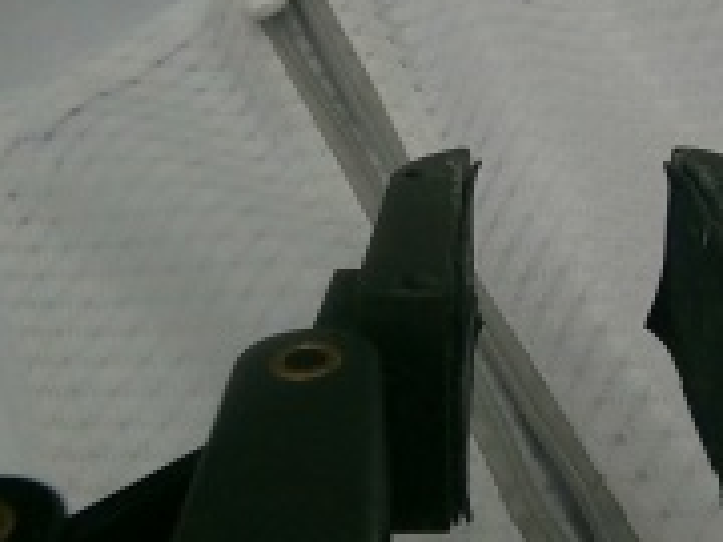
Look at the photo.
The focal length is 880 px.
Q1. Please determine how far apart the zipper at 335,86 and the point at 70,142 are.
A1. 2.5 inches

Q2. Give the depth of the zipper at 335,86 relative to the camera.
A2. 7.8 inches

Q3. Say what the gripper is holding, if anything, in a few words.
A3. Nothing; its jaws are open.

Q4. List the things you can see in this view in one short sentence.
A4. A white textured, mesh-like fabric with a grey zipper-like strip across it, and the black jaws of a gripper.

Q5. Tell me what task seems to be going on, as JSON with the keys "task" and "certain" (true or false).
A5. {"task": "possibly handling a white fabric item with a zipper", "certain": false}

